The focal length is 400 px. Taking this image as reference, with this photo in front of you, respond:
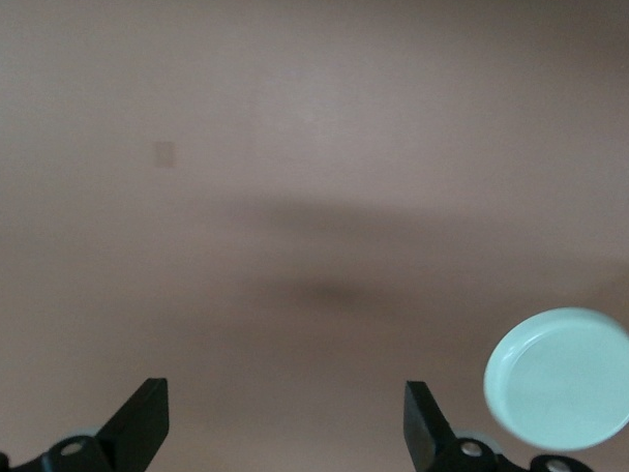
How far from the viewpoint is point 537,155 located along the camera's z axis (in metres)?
0.435

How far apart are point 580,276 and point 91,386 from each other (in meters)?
0.621

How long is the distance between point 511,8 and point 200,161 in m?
0.367

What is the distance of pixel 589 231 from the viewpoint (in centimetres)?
44.8

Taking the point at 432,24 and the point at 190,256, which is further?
the point at 190,256

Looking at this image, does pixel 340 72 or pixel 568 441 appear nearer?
pixel 340 72

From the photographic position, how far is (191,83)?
1.440 ft

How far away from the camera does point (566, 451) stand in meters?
0.502

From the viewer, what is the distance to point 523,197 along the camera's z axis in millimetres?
444

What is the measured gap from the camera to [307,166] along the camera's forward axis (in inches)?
17.72

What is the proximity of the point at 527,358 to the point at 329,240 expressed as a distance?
26.6 centimetres

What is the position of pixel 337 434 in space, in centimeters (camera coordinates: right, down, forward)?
(3.0, 25.6, 51.4)

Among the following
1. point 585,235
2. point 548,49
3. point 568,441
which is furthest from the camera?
point 568,441

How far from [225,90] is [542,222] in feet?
1.255

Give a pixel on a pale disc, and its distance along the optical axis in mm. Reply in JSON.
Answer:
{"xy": [562, 392], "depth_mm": 465}

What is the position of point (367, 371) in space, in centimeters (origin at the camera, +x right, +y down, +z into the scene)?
(6.6, 16.7, 49.5)

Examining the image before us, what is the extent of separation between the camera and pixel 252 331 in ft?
1.616

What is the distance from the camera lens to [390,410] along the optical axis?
1.654ft
